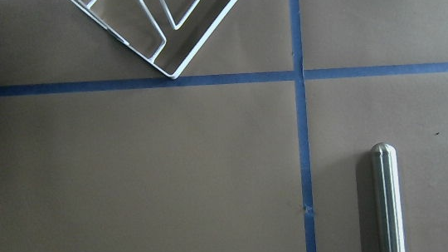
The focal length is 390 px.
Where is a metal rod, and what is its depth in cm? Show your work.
Position in the image: (390, 238)
Endpoints: (380, 241), (404, 239)
Apparent size = √((404 - 380)² + (241 - 239)²) = 24 px
True size ≈ 2.3 cm
Distance = focal length · true size / apparent size = 390 · 2.3 / 24 = 37.4 cm
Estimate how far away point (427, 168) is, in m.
0.39
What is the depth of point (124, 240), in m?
0.37
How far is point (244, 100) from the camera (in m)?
0.38
